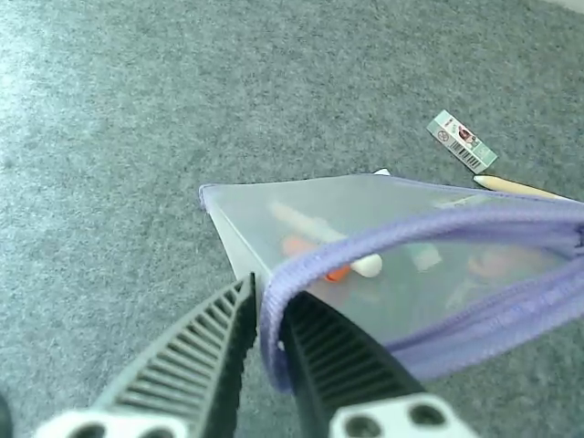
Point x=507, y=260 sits 29.4 cm from the camera.
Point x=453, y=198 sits 32.9 cm from the camera.
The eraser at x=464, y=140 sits 35.3 cm from the camera.
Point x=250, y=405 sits 25.6 cm from the camera.
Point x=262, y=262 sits 27.4 cm from the camera.
